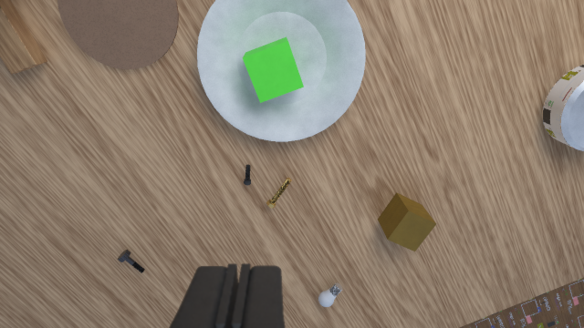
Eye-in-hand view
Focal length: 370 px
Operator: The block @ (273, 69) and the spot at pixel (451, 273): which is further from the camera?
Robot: The spot at pixel (451, 273)
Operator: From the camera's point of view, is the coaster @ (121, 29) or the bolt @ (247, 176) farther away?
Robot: The bolt
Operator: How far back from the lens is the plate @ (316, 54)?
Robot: 34.8 centimeters
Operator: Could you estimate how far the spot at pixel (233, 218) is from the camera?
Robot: 41.9 centimeters
